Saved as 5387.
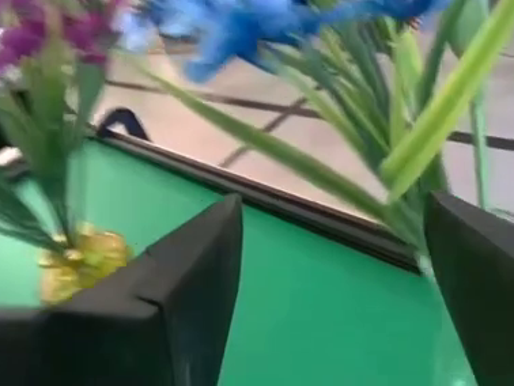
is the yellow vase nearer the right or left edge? left
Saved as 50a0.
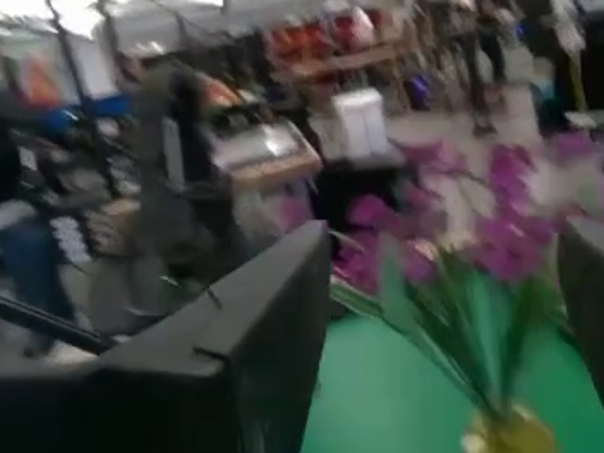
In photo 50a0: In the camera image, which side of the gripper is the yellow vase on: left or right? right
